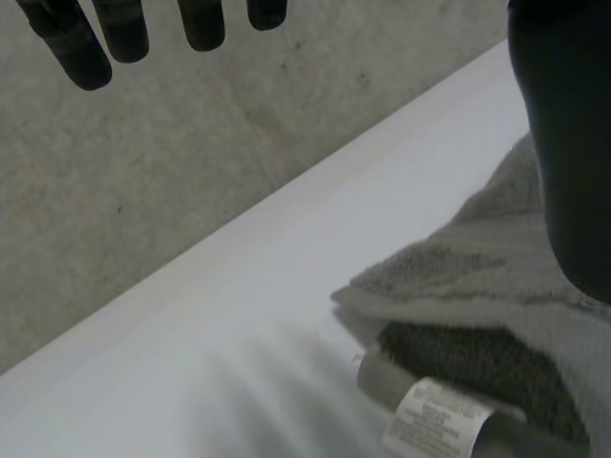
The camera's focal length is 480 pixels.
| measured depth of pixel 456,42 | 82.2 centimeters |
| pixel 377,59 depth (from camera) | 76.1 centimeters |
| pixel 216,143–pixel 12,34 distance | 28.3 centimeters |
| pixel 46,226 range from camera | 59.5 centimeters |
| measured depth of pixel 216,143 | 67.2 centimeters |
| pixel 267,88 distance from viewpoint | 69.2 centimeters |
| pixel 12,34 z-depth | 54.8 centimeters |
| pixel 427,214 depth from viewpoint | 40.6 centimeters |
